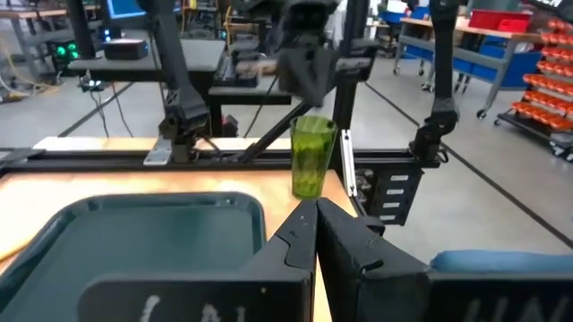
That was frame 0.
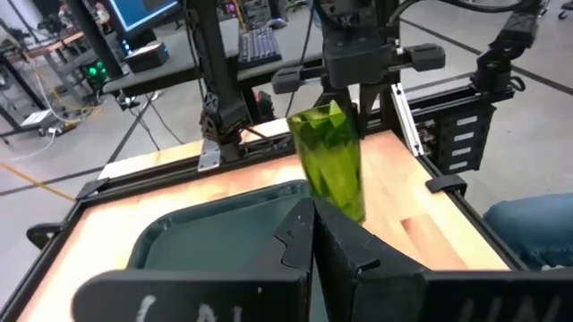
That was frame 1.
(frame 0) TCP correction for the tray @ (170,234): Left 21 centimeters, down 23 centimeters.
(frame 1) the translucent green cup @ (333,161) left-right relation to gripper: Right.
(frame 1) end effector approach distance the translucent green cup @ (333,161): 22 centimeters.
